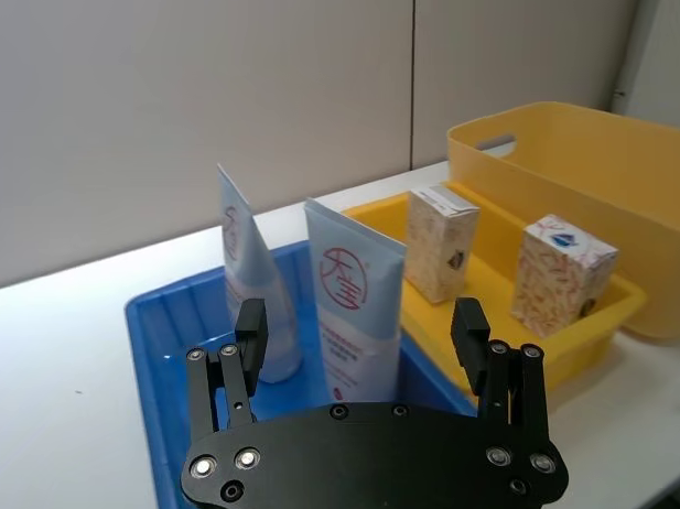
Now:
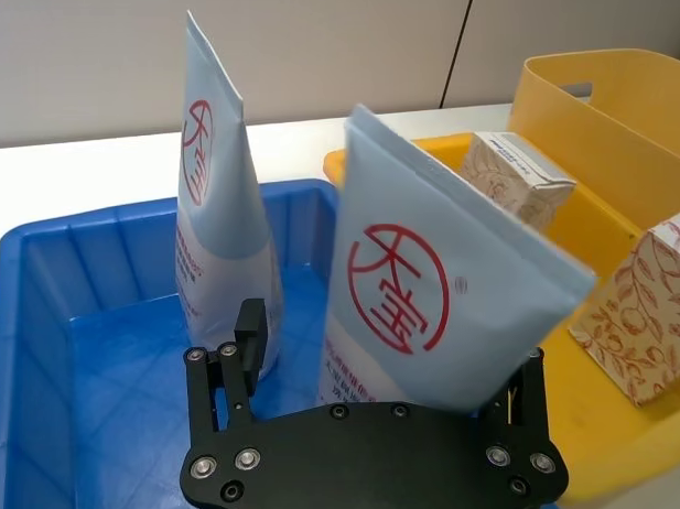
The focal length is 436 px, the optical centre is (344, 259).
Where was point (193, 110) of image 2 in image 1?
[227, 212]
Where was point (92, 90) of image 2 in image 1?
[155, 211]
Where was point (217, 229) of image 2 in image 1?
[247, 271]
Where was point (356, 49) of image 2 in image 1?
[332, 144]
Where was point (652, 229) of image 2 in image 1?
[526, 228]
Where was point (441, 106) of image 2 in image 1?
[411, 168]
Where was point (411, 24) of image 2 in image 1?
[369, 119]
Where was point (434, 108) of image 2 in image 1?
[406, 171]
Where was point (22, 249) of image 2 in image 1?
[137, 311]
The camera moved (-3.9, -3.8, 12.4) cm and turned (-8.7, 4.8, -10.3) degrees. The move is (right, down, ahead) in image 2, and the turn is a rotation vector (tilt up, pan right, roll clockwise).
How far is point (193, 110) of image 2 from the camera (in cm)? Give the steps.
In image 1: (227, 212)
Lens distortion: small
Corrected for the turn = (227, 212) rotated by (8.7, -4.8, 10.3) degrees = (200, 116)
Disparity in x = 200 - 193 = 7 px, too small to triangulate
Estimated depth: about 14.6 cm
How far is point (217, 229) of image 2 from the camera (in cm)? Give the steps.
In image 1: (247, 271)
Lens distortion: small
Corrected for the turn = (247, 271) rotated by (8.7, -4.8, 10.3) degrees = (212, 183)
Disparity in y = 183 - 229 = -46 px
Pixels from centre = 183 - 259 = -76 px
Depth = (focal length * move down - pixels from centre * move ahead) / disparity = (436 * (-3.8) - (-76) * 12.4) / (-46) = (-1656.8 - (-942.4)) / (-46) = -714.4 / (-46) = 15.5 cm
